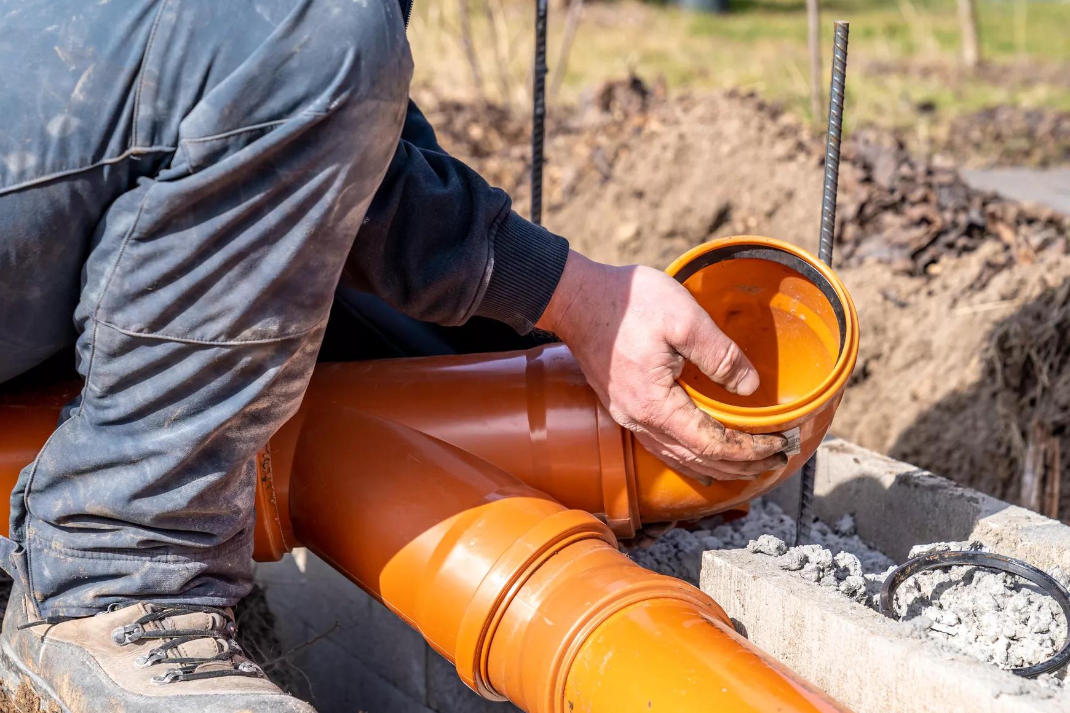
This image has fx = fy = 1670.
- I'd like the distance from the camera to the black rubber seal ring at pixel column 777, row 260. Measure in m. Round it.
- Roughly 1.4 metres.
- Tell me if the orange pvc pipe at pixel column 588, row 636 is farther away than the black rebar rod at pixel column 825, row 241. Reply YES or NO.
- NO.
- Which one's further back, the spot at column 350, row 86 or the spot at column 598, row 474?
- The spot at column 598, row 474.
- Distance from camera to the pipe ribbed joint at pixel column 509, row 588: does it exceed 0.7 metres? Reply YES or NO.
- YES.
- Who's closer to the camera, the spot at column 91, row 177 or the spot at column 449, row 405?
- The spot at column 91, row 177.
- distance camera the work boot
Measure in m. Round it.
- Roughly 1.3 metres.
